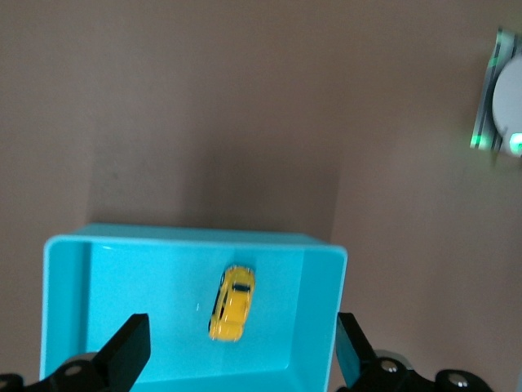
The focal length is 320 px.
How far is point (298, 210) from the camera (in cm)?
46.6
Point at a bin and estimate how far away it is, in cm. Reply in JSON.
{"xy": [196, 238], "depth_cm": 34.3}
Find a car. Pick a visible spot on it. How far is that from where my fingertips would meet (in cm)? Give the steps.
Where the fingertips would meet: pixel (243, 319), depth ≈ 16.4 cm
Car: pixel (232, 302), depth ≈ 40.8 cm
Forward = object depth − fingertip depth = 40.8 − 16.4 = 24.4 cm
Right of the fingertips ≈ -3.0 cm
Down from the fingertips ≈ 7.1 cm
Distance = √(forward² + right² + down²) = √(24.4² + (-3.0)² + 7.1²) = 25.6 cm
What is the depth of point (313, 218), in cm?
47.5
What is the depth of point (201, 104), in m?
0.406
